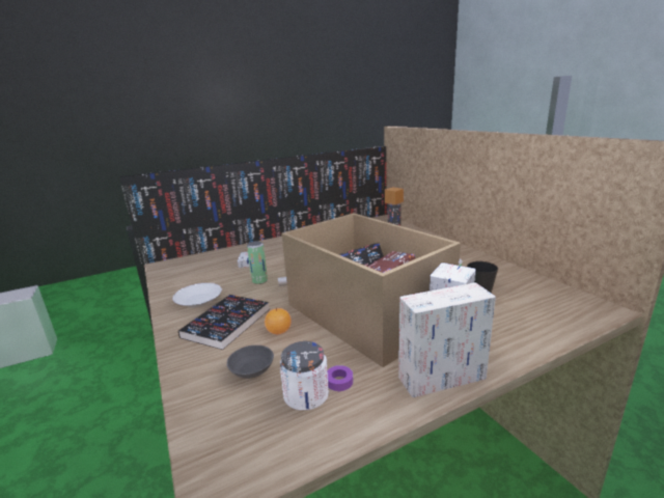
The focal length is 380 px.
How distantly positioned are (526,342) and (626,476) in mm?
862

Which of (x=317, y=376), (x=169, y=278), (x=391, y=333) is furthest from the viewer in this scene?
(x=169, y=278)

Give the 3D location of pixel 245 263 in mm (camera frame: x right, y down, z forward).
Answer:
(-314, 51, 1384)

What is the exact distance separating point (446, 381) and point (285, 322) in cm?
40.2

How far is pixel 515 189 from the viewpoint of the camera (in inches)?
48.40

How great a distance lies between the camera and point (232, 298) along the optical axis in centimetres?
112.1

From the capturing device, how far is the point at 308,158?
64.65 inches

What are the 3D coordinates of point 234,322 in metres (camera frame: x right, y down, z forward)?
(-0.253, 0.191, 0.996)

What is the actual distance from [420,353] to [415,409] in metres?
0.107

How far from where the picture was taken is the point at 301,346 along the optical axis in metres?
0.749

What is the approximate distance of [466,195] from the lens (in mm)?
1421

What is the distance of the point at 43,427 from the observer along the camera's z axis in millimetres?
1620

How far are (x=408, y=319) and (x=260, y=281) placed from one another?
2.147 feet

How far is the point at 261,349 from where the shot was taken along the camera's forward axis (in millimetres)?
876

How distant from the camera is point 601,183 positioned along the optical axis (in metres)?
0.995

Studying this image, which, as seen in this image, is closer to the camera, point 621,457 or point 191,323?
point 191,323

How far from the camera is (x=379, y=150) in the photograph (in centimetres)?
179.2

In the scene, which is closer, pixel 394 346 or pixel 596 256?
pixel 394 346

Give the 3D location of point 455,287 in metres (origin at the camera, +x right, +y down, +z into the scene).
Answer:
(0.244, 0.077, 0.754)

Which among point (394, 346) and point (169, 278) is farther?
point (169, 278)

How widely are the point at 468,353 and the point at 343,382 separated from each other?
251mm

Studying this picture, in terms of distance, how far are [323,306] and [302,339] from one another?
0.096 metres

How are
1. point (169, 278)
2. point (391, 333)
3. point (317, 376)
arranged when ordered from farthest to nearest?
point (169, 278) → point (391, 333) → point (317, 376)
